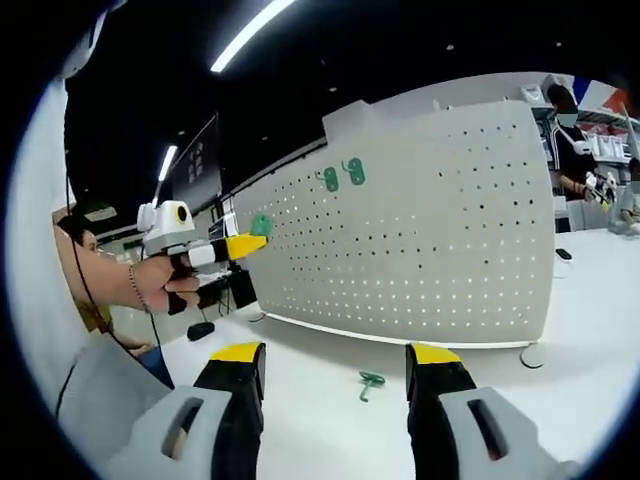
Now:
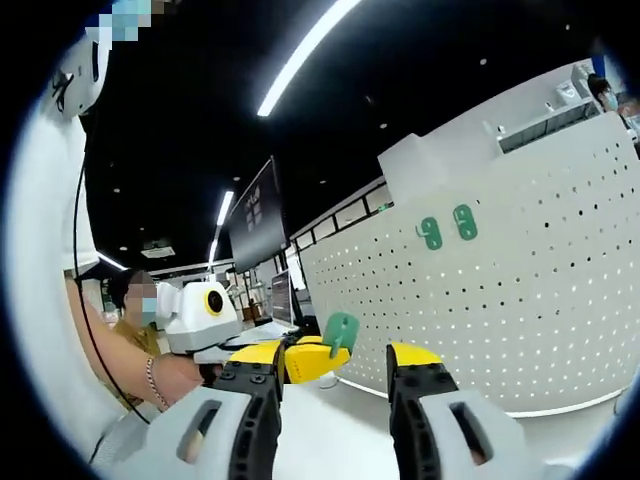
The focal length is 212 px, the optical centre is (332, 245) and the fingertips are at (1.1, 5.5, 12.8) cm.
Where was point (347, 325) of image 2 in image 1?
[264, 221]
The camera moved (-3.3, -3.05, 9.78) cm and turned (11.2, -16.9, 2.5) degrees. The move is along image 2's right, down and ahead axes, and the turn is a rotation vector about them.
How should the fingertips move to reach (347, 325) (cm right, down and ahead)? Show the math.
Match in image 1: (264, 221)
Lens distortion: too large to triangulate
Estimated depth ≈ 15.2 cm
Right of the camera ≈ 1.2 cm
Down from the camera ≈ 6.0 cm
From the fingertips = (right, down, depth) - fingertips = (1.2, 6.0, 15.2) - (1.1, 5.5, 12.8) = (0.1, 0.5, 2.4) cm
Between the fingers? no
